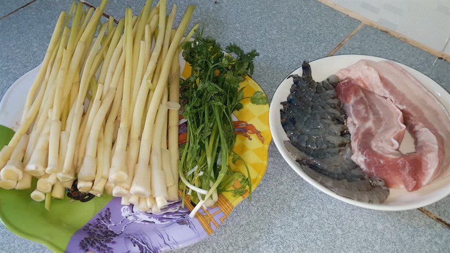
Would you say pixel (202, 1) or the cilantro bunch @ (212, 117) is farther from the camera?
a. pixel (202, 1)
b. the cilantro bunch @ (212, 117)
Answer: a
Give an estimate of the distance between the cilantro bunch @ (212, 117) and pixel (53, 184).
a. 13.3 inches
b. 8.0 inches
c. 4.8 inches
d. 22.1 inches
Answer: b
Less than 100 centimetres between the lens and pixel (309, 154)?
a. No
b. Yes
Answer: b
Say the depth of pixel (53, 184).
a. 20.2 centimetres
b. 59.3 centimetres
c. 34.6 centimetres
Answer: b
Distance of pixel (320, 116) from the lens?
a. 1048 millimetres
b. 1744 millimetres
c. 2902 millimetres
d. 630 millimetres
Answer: d
